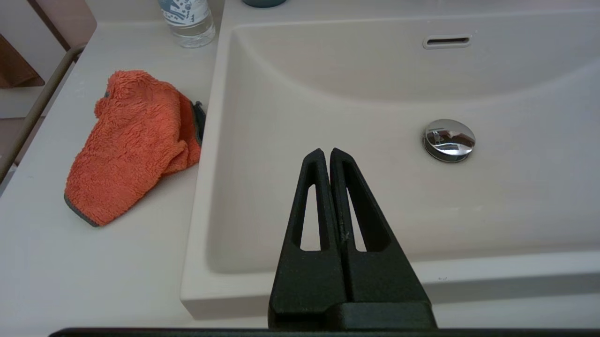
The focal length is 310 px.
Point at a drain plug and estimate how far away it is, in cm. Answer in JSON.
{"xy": [449, 140], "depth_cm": 41.9}
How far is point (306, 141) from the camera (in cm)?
41.5
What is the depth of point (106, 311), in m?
0.261
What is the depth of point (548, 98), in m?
0.443
